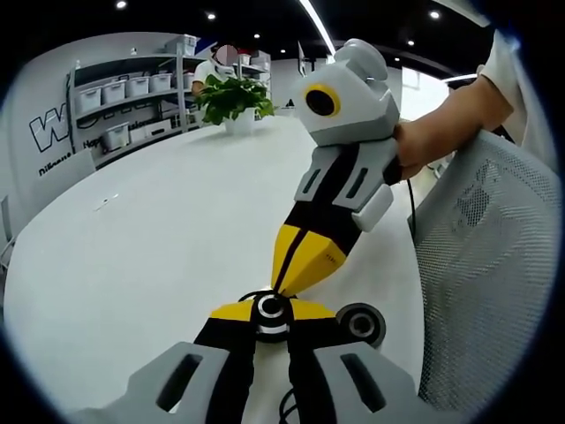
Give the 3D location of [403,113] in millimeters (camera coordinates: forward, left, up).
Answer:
(3785, -3469, 2868)

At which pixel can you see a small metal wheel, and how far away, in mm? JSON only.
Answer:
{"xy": [270, 306], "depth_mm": 126}

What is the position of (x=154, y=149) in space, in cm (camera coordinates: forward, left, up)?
(74.1, 62.9, 33.3)

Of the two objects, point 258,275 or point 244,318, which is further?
point 258,275

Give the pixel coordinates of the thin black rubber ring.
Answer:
[247,293]

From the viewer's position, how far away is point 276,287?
4.82 inches

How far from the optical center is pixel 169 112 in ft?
6.96

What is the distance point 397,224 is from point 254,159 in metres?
0.36

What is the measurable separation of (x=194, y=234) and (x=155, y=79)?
2378 mm

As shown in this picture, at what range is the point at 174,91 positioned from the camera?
1672mm

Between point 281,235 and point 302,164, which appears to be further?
point 302,164

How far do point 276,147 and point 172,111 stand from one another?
8.619 feet

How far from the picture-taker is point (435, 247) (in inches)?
6.72

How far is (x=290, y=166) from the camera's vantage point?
0.41 metres

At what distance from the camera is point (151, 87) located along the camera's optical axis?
1.40 meters

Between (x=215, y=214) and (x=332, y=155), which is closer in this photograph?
(x=332, y=155)

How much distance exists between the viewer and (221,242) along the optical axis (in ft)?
0.68

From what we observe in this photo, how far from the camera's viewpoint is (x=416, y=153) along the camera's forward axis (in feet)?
0.43

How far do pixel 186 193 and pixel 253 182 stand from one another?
12.7 cm
